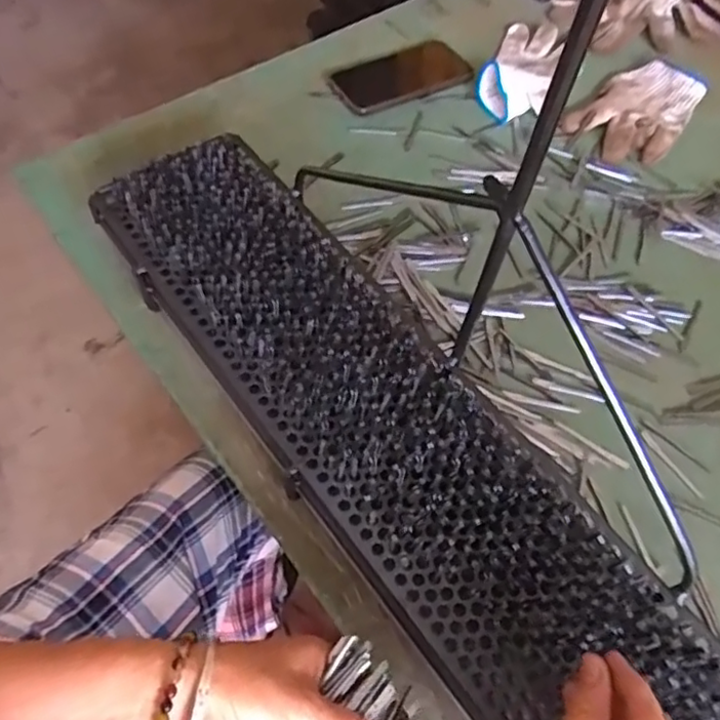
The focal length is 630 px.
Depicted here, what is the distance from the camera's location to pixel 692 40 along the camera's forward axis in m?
0.831

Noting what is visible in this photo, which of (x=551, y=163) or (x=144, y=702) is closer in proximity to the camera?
(x=144, y=702)

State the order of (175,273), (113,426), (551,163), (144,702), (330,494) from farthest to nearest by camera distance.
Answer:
(113,426)
(551,163)
(175,273)
(330,494)
(144,702)

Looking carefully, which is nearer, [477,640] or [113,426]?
[477,640]

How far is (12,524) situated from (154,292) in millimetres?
773

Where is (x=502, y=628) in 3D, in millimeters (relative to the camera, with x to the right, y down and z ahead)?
(85, 161, 379)

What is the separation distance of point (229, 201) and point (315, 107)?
0.263 metres

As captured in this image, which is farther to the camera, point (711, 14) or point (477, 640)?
point (711, 14)

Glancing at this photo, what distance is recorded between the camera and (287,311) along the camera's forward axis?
472 mm

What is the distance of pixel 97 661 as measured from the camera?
0.301 m

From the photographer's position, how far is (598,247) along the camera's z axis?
630 millimetres

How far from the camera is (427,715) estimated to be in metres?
0.414

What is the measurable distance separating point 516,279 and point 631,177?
0.198 metres

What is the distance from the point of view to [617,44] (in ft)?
2.655

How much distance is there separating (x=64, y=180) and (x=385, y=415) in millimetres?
426

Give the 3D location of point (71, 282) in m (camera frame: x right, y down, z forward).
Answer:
(-0.570, -0.153, 1.243)

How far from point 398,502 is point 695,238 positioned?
44.7 centimetres

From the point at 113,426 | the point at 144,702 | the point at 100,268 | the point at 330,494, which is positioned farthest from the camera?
the point at 113,426

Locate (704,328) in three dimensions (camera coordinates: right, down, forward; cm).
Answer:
(32.2, -2.9, 58.9)

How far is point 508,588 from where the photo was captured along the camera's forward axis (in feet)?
1.268

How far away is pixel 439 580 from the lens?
0.391 m

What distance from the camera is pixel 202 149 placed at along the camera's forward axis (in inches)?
21.64

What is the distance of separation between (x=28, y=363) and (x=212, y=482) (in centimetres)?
86.5
